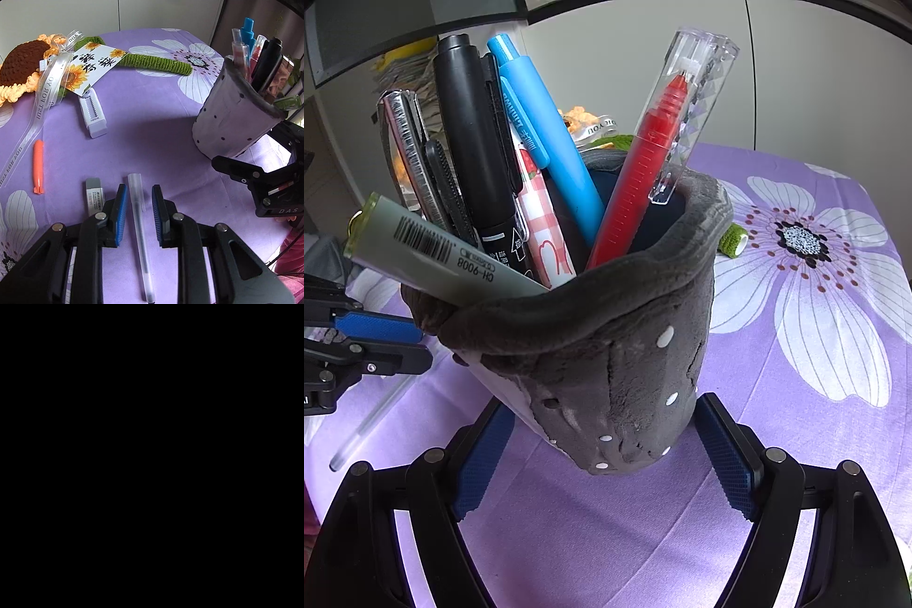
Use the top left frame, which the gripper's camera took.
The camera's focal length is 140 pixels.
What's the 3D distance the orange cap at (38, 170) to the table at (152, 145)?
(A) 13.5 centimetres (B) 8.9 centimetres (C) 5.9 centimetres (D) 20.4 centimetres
(A) 13.5 centimetres
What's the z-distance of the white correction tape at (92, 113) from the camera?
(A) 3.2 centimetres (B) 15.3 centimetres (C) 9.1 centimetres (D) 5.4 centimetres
(B) 15.3 centimetres
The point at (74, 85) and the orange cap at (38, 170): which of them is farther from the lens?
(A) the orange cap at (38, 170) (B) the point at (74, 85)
(B) the point at (74, 85)
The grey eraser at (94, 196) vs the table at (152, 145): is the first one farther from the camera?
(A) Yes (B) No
(B) No
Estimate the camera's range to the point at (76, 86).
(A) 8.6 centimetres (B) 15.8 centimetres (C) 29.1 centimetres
(B) 15.8 centimetres
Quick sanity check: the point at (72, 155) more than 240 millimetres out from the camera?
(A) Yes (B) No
(B) No
